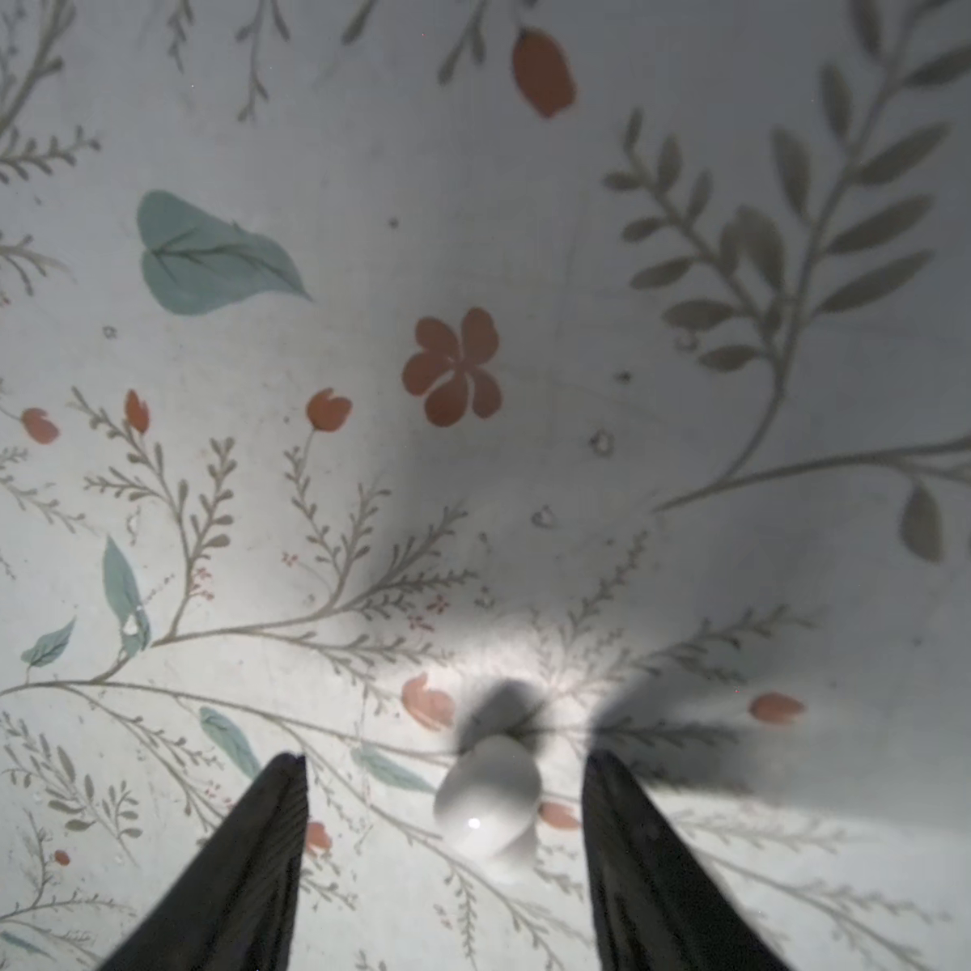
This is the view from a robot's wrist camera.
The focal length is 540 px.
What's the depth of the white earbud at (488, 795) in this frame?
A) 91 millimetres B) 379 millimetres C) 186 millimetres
A)
